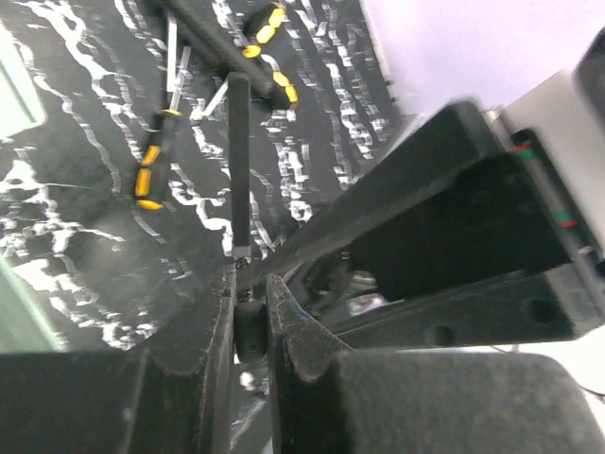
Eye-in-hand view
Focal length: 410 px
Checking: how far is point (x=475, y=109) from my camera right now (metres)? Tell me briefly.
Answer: The z-distance from the camera to point (x=475, y=109) is 0.142 m.
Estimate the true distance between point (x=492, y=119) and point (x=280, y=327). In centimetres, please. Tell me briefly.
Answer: A string stretched from point (x=492, y=119) to point (x=280, y=327) would measure 11.0 cm.
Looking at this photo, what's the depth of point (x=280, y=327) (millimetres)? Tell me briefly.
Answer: Along the camera's viewing axis, point (x=280, y=327) is 91 mm out.
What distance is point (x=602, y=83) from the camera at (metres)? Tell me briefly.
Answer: From where the picture was taken, point (x=602, y=83) is about 0.123 m away.
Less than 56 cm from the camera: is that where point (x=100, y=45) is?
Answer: Yes
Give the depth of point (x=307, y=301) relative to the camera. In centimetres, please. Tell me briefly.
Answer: Along the camera's viewing axis, point (x=307, y=301) is 50.5 cm out.
